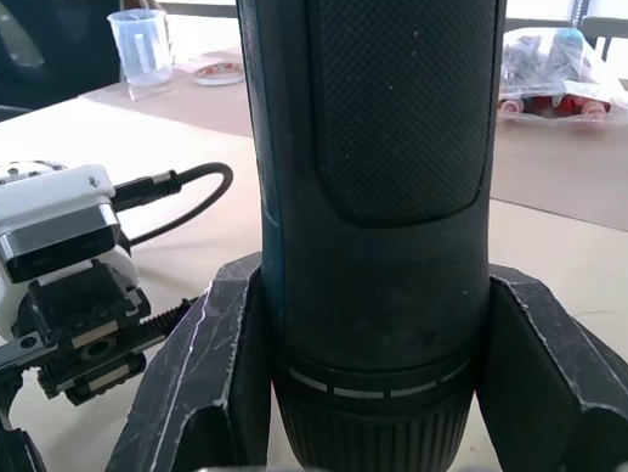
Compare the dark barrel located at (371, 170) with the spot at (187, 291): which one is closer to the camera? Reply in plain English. The dark barrel located at (371, 170), by the look of it.
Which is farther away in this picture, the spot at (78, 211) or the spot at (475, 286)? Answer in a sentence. The spot at (78, 211), it's more distant.
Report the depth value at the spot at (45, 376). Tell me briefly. Somewhere near 20.9 cm.
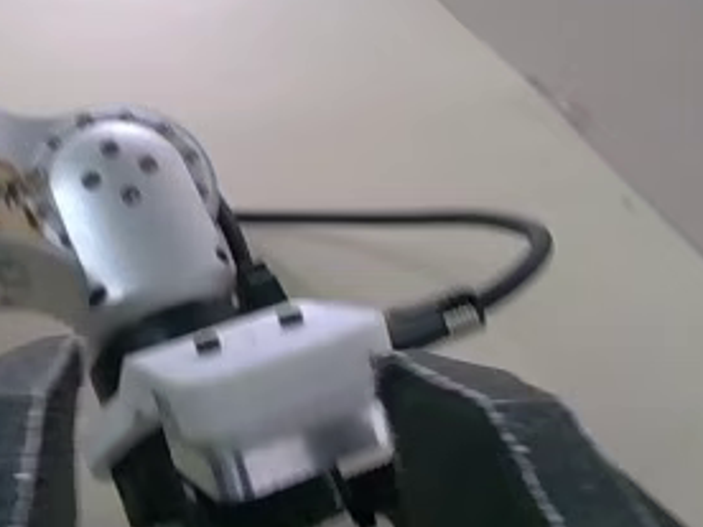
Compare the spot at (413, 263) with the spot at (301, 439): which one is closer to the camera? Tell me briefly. The spot at (301, 439), by the look of it.
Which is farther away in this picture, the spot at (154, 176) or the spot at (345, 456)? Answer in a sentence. The spot at (154, 176), it's more distant.
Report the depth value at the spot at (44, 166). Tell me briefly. Somewhere near 26.8 cm.
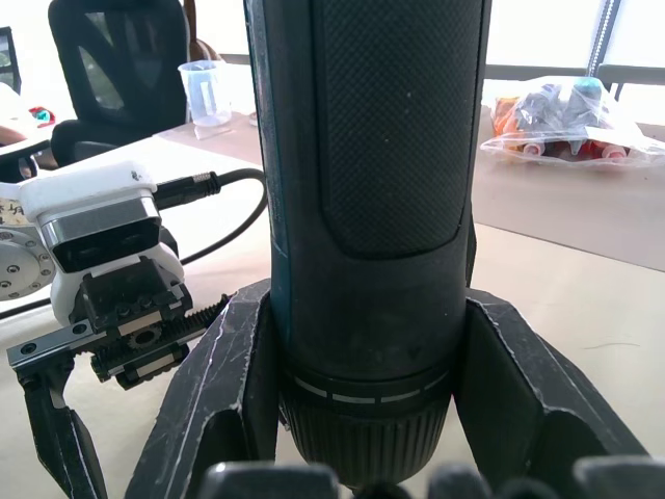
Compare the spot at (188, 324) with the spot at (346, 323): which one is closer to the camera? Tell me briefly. The spot at (346, 323), by the look of it.
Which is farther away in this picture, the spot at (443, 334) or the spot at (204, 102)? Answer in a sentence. The spot at (204, 102), it's more distant.
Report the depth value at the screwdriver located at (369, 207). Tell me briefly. Somewhere near 6.2 cm.
